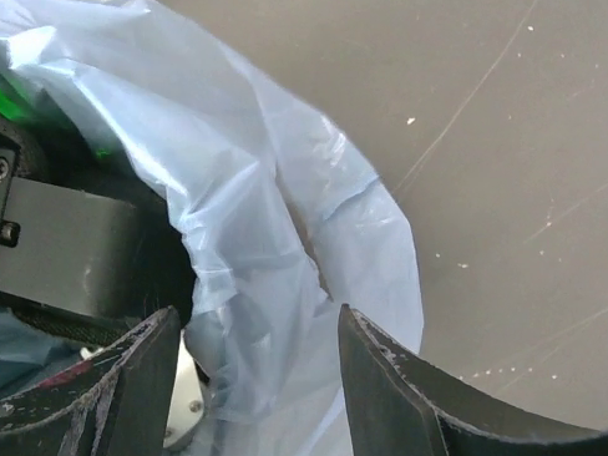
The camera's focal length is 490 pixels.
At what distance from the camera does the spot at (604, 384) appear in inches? 13.6 inches
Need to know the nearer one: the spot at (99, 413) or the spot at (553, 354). the spot at (99, 413)
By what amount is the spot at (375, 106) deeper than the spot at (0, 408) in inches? 12.0 inches
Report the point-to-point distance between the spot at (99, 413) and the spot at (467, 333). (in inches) 12.7 inches
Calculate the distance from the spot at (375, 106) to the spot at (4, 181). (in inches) 11.1 inches
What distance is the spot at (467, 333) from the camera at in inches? 14.0 inches
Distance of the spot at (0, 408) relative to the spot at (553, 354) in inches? 14.2 inches
